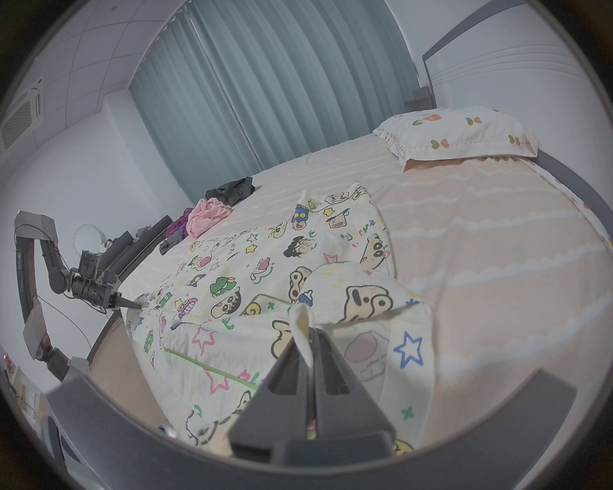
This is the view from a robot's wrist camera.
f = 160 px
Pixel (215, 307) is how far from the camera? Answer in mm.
The camera is 209 mm from pixel (215, 307).

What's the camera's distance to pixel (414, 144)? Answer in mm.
Close to 292 mm.

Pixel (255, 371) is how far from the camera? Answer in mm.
109 mm.

